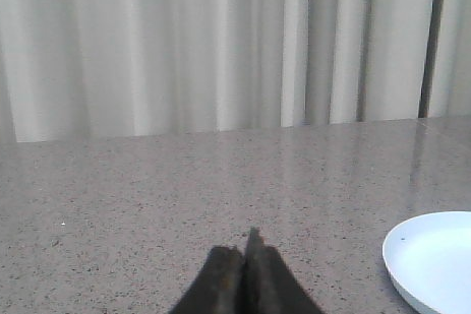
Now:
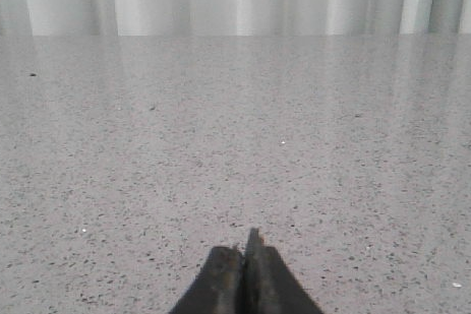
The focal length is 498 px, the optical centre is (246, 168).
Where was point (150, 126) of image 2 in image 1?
[56, 268]
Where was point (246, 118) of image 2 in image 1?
[146, 248]
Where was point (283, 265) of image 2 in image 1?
on the gripper
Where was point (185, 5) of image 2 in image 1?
[83, 111]
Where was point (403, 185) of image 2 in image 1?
out of view
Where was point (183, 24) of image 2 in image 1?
[82, 128]
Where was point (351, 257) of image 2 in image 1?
out of view
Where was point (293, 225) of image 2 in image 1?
out of view
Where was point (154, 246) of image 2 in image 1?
out of view
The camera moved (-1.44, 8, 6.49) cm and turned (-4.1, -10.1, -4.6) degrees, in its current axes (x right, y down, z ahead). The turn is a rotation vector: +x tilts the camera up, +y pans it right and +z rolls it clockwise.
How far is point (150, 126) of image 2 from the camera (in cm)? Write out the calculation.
Same point in image 1: (56, 268)
Lens distortion: small
Without the rotation = (56, 268) rotated by (4.1, 10.1, 4.6) degrees = (147, 216)
Shift in y = 216 - 126 = 90 px
Pixels from centre = 216 - 168 = 48 px
Depth = (focal length * move down - pixels from centre * move ahead) / shift = (498 * 8 - 48 * 6.49) / 90 = (3984 - 311.52) / 90 = 3672.48 / 90 = 40.8 cm
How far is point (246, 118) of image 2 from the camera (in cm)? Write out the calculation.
Same point in image 1: (146, 248)
Lens distortion: small
Without the rotation = (146, 248) rotated by (4.1, 10.1, 4.6) degrees = (231, 206)
Shift in y = 206 - 118 = 88 px
Pixels from centre = 206 - 168 = 38 px
Depth = (focal length * move down - pixels from centre * move ahead) / shift = (498 * 8 - 38 * 6.49) / 88 = (3984 - 246.62) / 88 = 3737.38 / 88 = 42.5 cm
